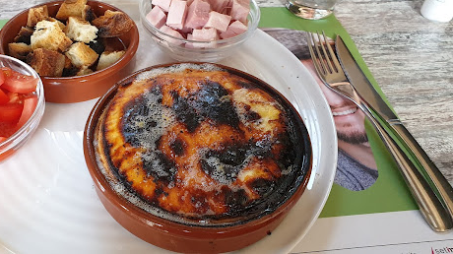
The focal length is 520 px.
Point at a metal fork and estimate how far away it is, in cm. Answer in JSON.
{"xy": [399, 155], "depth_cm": 36.2}
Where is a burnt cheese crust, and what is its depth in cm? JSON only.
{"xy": [201, 143], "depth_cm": 32.1}
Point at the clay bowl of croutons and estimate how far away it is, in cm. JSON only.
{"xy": [72, 46], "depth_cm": 39.6}
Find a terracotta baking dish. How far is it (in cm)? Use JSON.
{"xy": [80, 82], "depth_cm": 38.3}
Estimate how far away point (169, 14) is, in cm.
41.7
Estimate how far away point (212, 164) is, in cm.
31.0
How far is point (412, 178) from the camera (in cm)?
35.2
